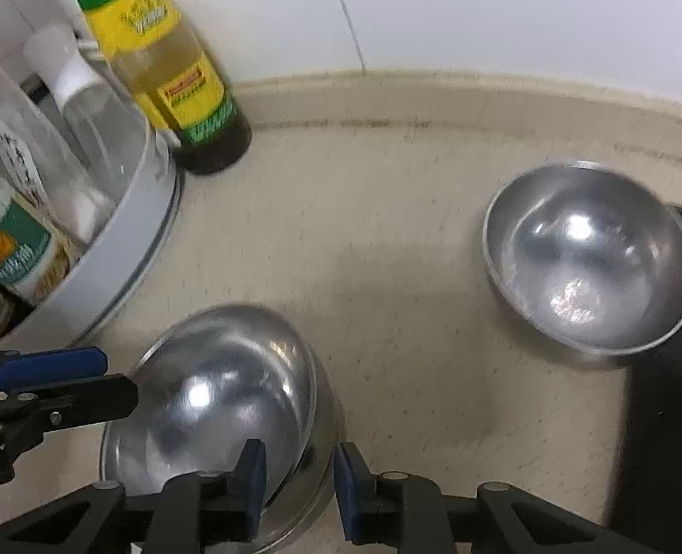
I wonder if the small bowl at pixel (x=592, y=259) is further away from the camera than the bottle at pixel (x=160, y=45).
no
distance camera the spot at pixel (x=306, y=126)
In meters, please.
~0.399 meters
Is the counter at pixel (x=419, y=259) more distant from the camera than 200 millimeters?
yes
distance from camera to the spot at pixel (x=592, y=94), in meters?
~0.282 meters
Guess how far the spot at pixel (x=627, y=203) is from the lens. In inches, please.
~8.2 inches
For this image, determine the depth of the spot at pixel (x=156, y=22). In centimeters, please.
~27.9 centimeters
